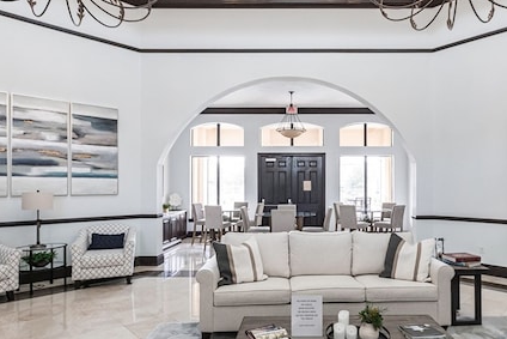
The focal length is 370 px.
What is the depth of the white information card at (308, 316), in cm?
254.1
